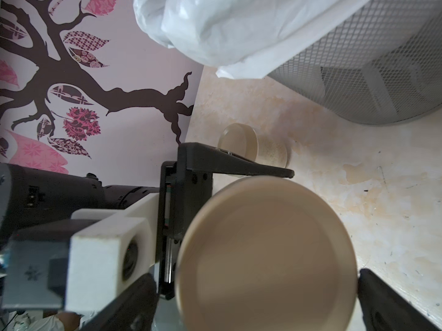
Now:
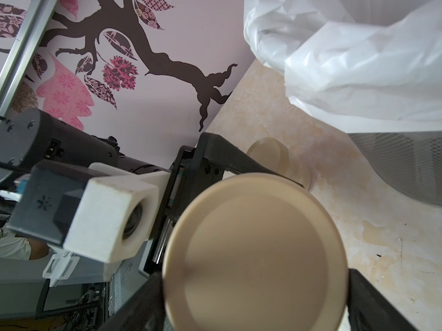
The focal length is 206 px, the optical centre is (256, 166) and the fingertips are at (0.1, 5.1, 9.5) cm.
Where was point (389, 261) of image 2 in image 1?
[376, 191]
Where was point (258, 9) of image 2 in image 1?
out of view
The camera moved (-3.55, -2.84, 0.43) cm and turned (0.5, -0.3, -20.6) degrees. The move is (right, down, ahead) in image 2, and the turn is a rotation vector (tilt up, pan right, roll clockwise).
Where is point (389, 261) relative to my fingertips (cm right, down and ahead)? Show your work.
Match in image 1: (376, 191)
Lens distortion: small
Without the rotation = (376, 191) rotated by (-0.5, 0.3, 20.6) degrees = (361, 234)
Disparity in x = 361 - 389 = -28 px
Pixels from centre = 361 - 256 = 105 px
Depth = (focal length * move right - pixels from centre * move ahead) / disparity = (206 * (-3.55) - 105 * 0.43) / (-28) = (-731.3 - 45.15) / (-28) = -776.45 / (-28) = 27.7 cm
Right of the camera: about 17.9 cm
Down from the camera: about 11.9 cm
Offset = (right, down, depth) - fingertips = (17.9, 11.9, 27.7) - (0.1, 5.1, 9.5) = (17.8, 6.8, 18.2) cm
Between the fingers? no
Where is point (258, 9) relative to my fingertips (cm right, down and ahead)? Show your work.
Match in image 1: out of view, so can't triangulate
Depth: about 13.0 cm
Right of the camera: about 0.1 cm
Down from the camera: about -9.3 cm
Offset = (right, down, depth) - fingertips = (0.1, -9.3, 13.0) - (0.1, 5.1, 9.5) = (0.0, -14.4, 3.5) cm
Between the fingers? no
